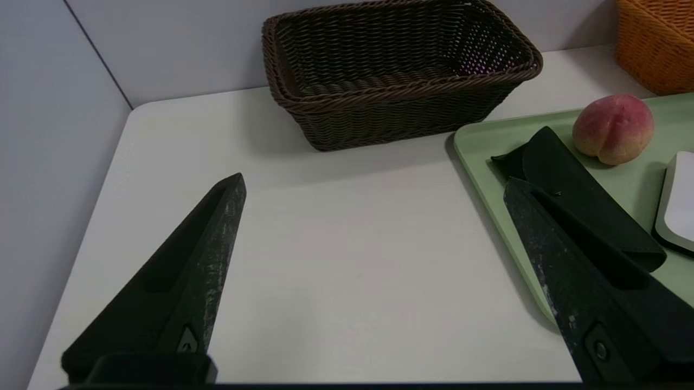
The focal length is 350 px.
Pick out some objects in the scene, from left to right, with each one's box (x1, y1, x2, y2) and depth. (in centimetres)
dark brown wicker basket: [262, 0, 542, 151], 51.3 cm
green tray: [454, 93, 694, 323], 38.3 cm
pink peach: [573, 94, 654, 165], 36.2 cm
orange wicker basket: [615, 0, 694, 95], 45.7 cm

